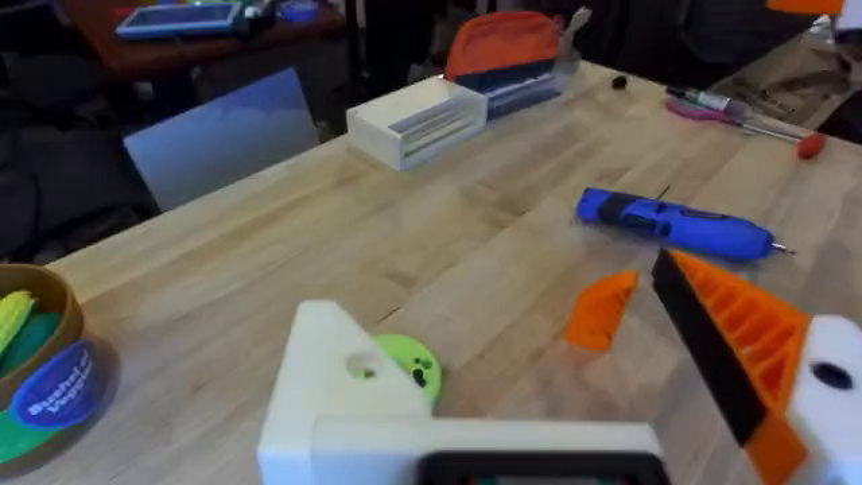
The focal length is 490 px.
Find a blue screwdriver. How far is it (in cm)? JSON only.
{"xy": [707, 233], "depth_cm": 52.6}
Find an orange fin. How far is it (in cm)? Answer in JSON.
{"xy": [600, 305], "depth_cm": 41.6}
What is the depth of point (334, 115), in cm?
271.6
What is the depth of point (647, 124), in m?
0.790
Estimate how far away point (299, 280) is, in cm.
51.4
